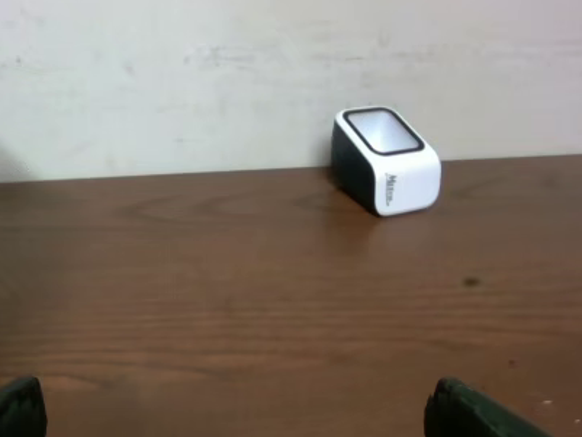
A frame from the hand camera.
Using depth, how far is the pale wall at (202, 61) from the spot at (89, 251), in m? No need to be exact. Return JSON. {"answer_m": 0.26}
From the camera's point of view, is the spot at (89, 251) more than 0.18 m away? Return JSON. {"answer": true}
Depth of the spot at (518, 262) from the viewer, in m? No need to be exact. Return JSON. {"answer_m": 0.47}
